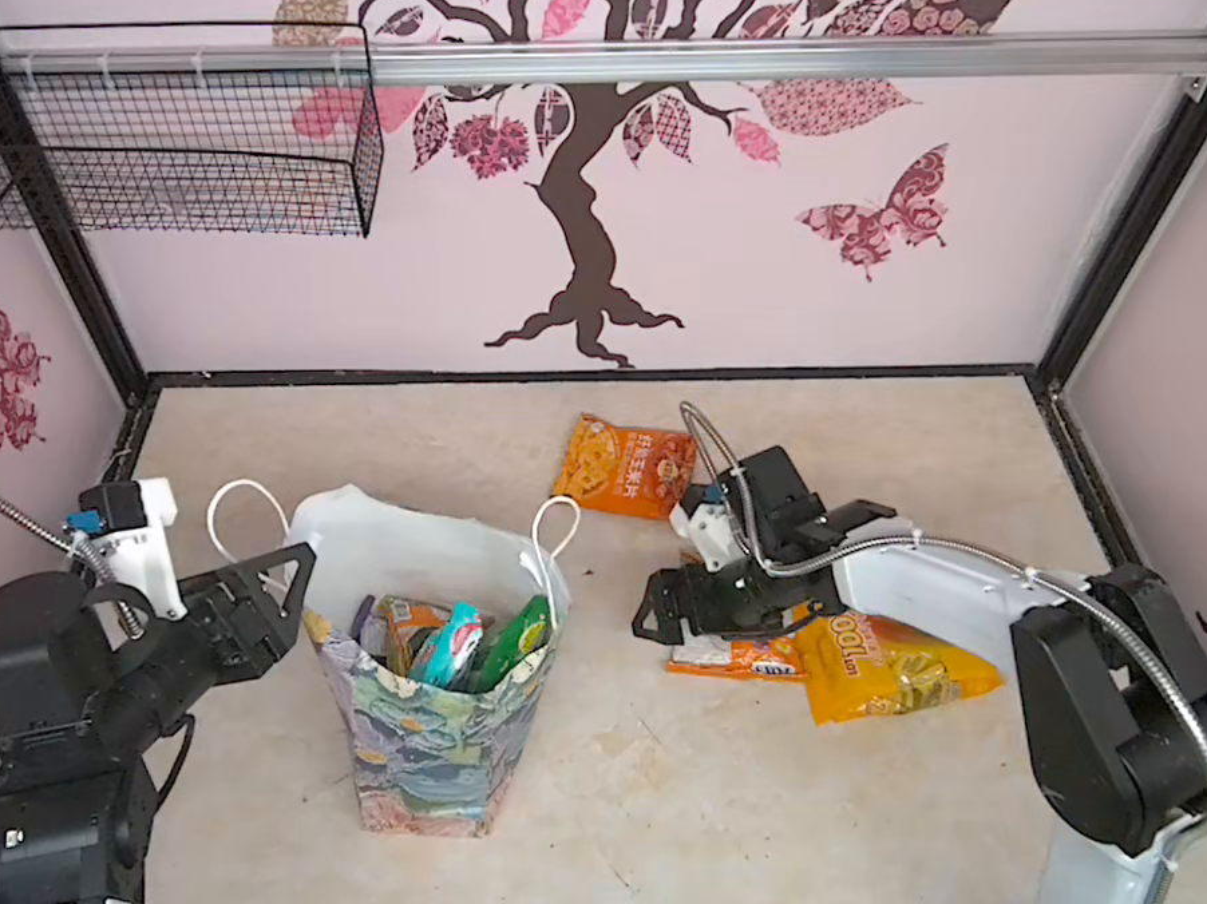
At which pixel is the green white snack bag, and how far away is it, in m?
(529, 629), 0.773 m
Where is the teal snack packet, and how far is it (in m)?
(456, 655), 0.743 m
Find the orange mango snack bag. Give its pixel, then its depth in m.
(410, 622), 0.899 m
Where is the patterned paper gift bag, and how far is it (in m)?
(435, 647), 0.733 m
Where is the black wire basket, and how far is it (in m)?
(118, 158), 1.226 m
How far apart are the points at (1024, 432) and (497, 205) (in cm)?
69.6
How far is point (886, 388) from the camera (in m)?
1.226
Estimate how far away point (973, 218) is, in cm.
113.7
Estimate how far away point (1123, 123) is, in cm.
105.0
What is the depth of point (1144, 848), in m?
0.520
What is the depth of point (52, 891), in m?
0.464
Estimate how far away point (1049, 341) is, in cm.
124.8
